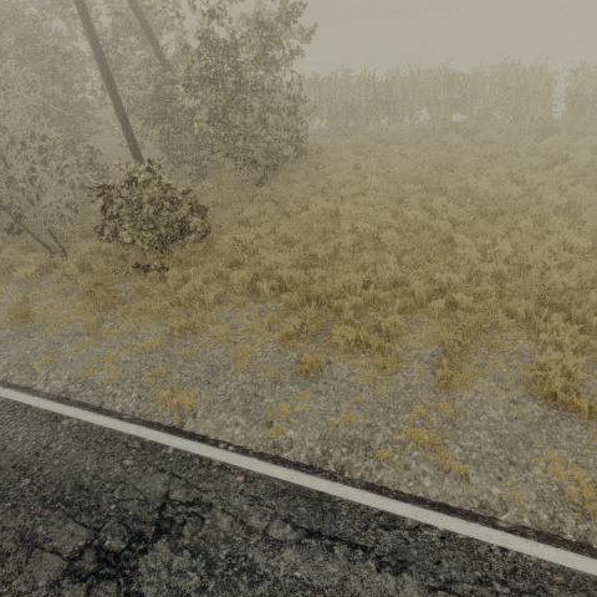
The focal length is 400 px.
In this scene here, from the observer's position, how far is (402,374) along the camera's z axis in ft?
22.2

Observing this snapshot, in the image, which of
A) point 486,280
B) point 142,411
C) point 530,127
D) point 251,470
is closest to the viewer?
point 251,470

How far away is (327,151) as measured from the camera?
1341cm

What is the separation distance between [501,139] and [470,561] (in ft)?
41.5

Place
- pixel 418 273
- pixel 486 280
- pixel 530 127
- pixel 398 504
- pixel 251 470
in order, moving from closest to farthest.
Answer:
1. pixel 398 504
2. pixel 251 470
3. pixel 486 280
4. pixel 418 273
5. pixel 530 127

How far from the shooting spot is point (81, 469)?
6297 mm

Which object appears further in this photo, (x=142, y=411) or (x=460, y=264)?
(x=460, y=264)

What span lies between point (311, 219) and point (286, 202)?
182 centimetres

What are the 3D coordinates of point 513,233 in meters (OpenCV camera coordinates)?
(4.74, -1.45, 8.59)

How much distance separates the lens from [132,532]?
214 inches

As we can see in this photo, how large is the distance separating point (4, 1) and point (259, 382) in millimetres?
16784

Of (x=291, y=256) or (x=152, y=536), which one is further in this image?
(x=291, y=256)

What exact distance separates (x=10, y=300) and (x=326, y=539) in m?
10.1

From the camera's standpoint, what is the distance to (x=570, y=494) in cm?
488

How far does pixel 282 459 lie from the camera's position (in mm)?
5977

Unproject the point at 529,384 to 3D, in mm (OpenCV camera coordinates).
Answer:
(3645, 1353, 6226)

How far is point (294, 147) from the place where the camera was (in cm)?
1232

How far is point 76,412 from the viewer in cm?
722

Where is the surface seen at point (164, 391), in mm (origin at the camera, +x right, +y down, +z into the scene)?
(-2348, 1622, 7169)

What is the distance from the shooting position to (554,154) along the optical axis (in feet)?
36.9

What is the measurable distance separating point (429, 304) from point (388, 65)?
2228 centimetres

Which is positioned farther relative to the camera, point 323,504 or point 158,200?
point 158,200
